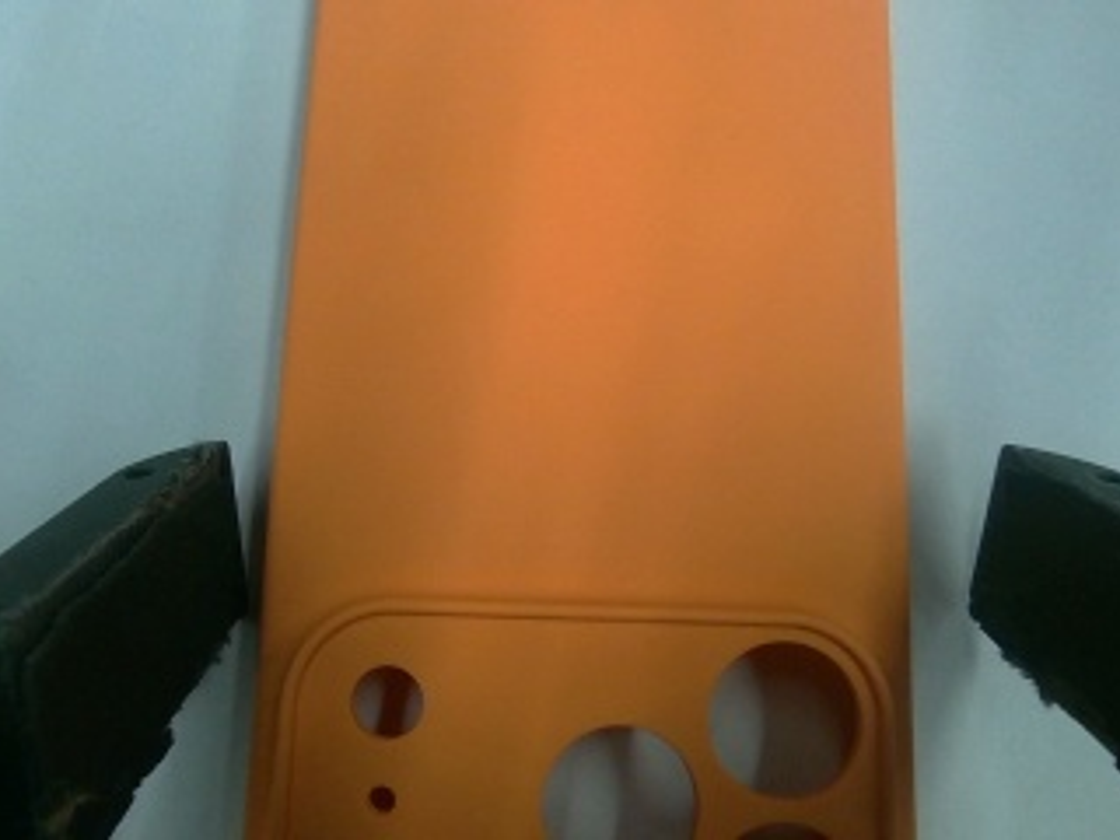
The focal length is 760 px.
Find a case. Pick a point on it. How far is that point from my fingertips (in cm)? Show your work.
Where the fingertips would meet: pixel (603, 470), depth ≈ 11.4 cm
Case: pixel (593, 351), depth ≈ 9.0 cm
Forward = object depth - fingertip depth = 9.0 - 11.4 = -2.4 cm
Right of the fingertips ≈ -0.3 cm
Down from the fingertips ≈ -1.6 cm
Straight-line distance = √(forward² + right² + down²) = √((-2.4)² + (-0.3)² + (-1.6)²) = 2.9 cm
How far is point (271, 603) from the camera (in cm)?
8.0
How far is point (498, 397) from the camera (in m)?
0.089
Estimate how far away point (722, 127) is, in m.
0.095
